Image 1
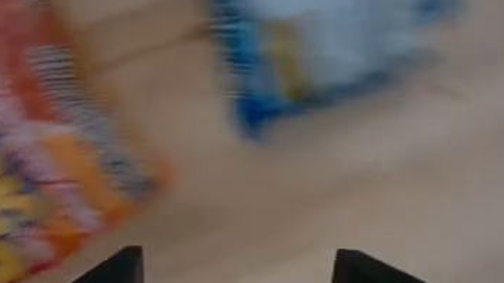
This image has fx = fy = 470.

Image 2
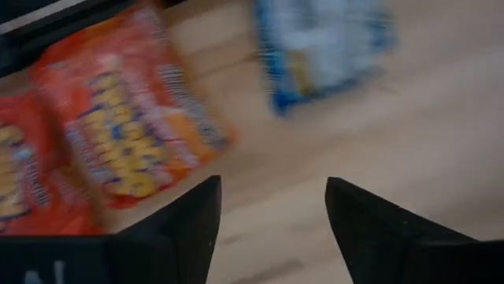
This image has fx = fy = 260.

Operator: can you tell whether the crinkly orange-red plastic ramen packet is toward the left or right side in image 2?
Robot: left
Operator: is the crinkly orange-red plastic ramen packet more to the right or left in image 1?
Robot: left
